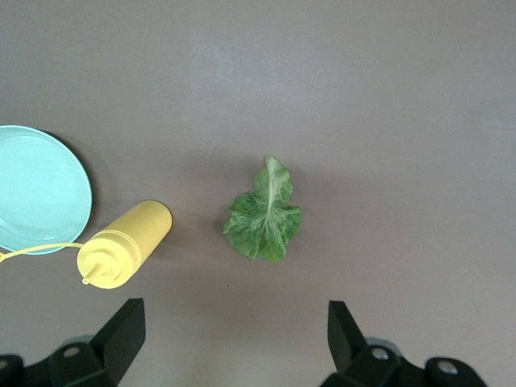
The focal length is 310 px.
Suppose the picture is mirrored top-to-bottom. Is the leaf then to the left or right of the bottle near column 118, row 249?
right
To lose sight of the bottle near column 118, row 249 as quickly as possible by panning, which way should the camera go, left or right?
right
